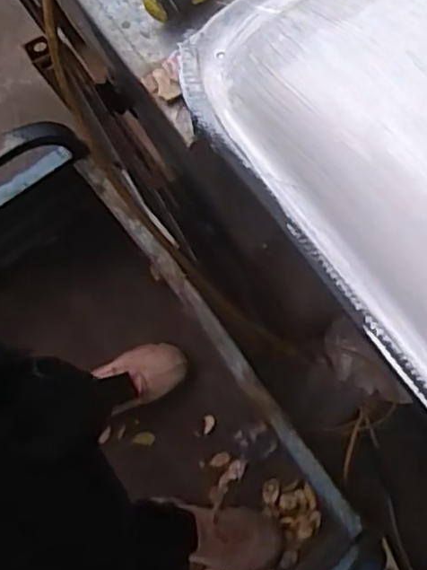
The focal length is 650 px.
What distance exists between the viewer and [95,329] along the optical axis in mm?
1487

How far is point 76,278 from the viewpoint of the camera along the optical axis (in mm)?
1534

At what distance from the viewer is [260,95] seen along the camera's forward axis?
0.379 metres

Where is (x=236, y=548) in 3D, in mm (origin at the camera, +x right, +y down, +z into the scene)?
(52, 476, 1335)

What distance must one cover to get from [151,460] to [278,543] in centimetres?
30.4

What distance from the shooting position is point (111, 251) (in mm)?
1568

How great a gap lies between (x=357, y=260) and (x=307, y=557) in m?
1.147

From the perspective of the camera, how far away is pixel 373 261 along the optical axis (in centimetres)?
35.7

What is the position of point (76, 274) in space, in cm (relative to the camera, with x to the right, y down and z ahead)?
(-30.0, -3.6, 153.8)

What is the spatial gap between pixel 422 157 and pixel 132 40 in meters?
0.220

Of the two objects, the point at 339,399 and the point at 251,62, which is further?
the point at 339,399

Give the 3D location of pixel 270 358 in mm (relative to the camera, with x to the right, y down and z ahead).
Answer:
(118, 139, 1345)

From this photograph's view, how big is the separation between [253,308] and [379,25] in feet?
3.134

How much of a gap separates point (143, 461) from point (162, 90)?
3.772 feet

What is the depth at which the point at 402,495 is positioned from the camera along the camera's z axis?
53.19 inches

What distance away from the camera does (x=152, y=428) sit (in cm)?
148.8

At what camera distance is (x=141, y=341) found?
1484mm

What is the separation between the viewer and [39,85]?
2087mm

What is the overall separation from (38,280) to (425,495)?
92.5cm
